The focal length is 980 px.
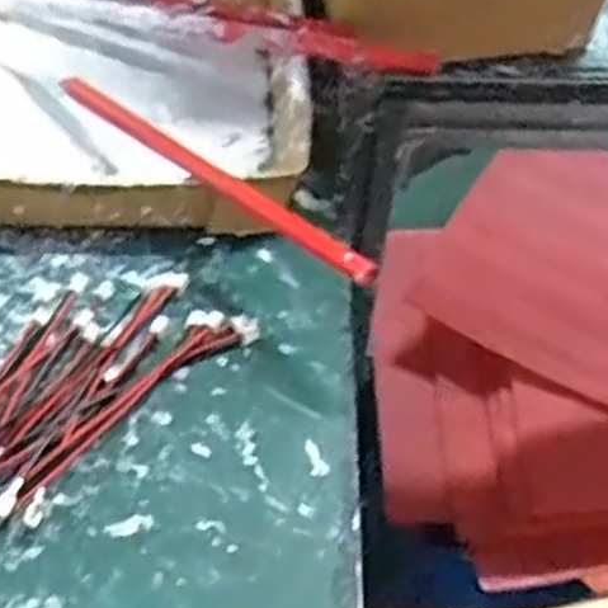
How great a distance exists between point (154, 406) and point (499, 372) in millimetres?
624

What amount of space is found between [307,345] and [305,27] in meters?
0.17

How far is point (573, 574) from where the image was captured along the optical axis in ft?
2.76

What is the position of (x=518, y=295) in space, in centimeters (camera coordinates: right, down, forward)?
(22.0, -0.8, 103.2)

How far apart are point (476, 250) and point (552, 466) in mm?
253

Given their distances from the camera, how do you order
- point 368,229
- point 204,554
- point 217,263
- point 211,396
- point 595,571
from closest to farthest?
point 204,554 → point 211,396 → point 217,263 → point 368,229 → point 595,571

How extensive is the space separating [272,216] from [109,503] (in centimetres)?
13.4

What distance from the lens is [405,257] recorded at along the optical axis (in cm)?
102.3

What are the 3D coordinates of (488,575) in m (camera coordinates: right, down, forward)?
(0.161, 0.239, 0.857)

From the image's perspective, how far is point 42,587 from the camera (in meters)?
0.36

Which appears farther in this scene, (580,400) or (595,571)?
(580,400)

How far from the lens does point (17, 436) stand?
383 mm

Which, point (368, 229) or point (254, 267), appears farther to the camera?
point (368, 229)

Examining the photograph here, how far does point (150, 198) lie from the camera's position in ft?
1.47

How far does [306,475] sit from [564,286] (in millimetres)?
695

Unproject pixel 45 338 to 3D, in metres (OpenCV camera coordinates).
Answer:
(-0.113, 0.015, 0.420)

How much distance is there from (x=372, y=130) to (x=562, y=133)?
10.8 cm

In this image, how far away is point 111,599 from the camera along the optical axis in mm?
356

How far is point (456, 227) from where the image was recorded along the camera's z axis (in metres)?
1.05

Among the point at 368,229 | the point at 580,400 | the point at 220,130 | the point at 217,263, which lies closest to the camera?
the point at 217,263

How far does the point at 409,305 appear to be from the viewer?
99.8 cm

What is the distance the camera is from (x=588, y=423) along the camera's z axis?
3.044ft

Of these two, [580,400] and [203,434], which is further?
[580,400]
